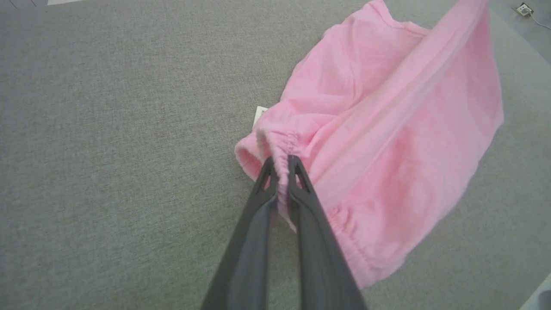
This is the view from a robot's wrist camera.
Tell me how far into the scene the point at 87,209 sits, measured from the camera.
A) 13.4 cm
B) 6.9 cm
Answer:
A) 13.4 cm
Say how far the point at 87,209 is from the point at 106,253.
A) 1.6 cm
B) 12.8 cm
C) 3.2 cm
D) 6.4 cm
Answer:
C) 3.2 cm
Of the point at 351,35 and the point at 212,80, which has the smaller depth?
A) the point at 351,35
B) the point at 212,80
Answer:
B) the point at 212,80
